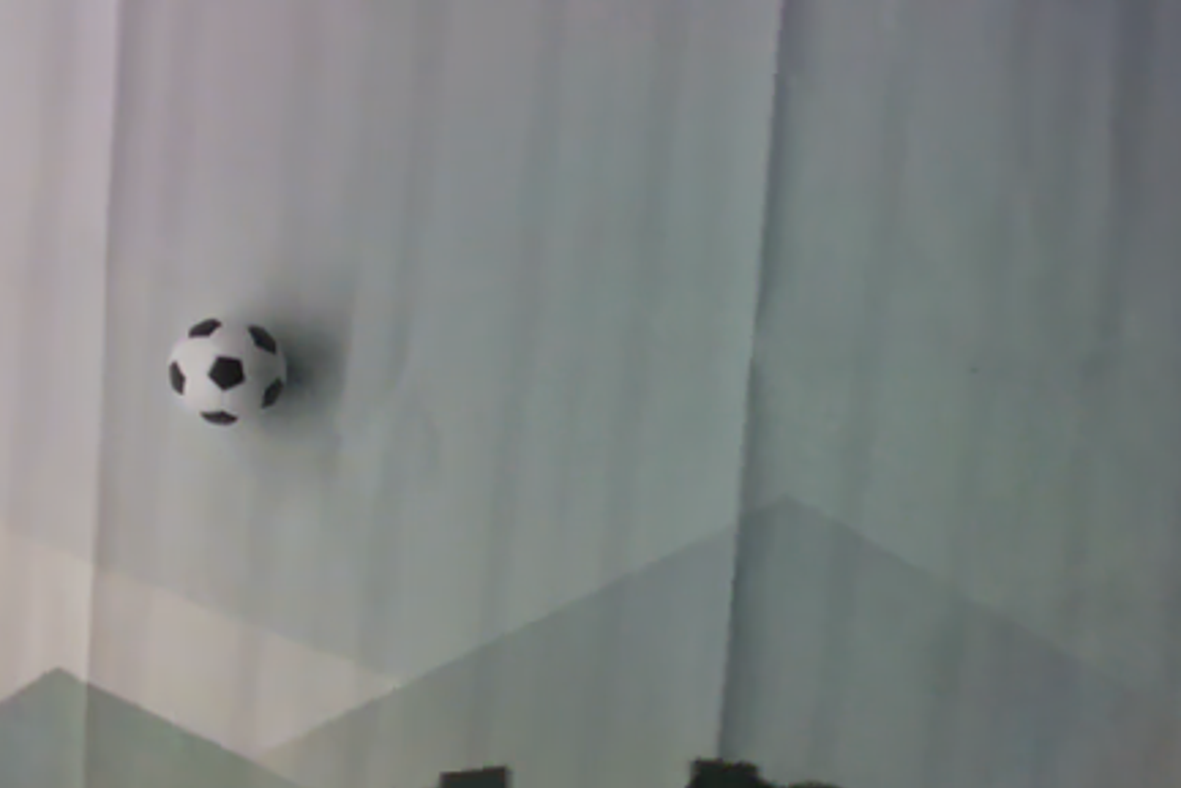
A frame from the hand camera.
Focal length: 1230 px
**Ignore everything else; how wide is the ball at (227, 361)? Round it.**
3 cm

